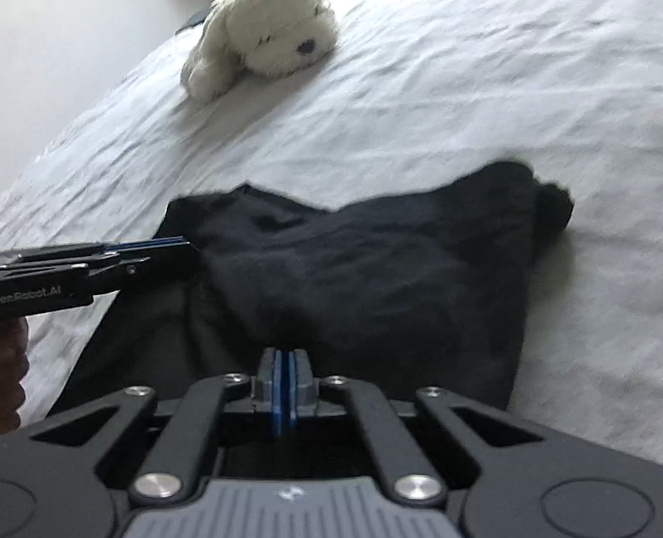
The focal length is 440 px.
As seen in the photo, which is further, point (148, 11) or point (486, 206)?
point (148, 11)

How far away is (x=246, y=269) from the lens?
19.8cm

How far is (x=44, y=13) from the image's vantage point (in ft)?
4.663

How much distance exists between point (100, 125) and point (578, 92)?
909 mm

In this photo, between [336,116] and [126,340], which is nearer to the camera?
[126,340]

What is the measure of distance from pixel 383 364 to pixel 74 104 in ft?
6.672

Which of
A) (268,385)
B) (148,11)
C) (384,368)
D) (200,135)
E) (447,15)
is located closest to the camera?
(268,385)

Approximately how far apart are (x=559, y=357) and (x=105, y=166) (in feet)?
1.974

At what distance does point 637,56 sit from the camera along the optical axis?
218mm

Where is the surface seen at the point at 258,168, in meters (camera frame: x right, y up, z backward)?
(-0.055, 0.076, -0.328)

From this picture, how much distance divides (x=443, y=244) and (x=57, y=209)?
1.888 ft

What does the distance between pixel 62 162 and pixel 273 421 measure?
0.889 m

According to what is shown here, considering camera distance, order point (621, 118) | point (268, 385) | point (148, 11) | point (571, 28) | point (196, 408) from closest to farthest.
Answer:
1. point (196, 408)
2. point (268, 385)
3. point (621, 118)
4. point (571, 28)
5. point (148, 11)

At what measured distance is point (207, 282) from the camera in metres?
0.221

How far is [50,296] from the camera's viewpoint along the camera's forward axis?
6.97 inches

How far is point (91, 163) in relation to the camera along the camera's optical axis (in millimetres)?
609

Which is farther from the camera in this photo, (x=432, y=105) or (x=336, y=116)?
(x=336, y=116)

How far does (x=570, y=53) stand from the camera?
0.830 ft

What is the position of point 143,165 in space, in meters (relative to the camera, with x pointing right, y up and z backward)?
(-0.215, 0.119, -0.467)

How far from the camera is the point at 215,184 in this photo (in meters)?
0.346

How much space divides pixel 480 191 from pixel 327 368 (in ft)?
0.286

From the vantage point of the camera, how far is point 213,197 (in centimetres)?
28.0

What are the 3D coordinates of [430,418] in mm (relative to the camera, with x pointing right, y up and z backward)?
(19, -29, -80)
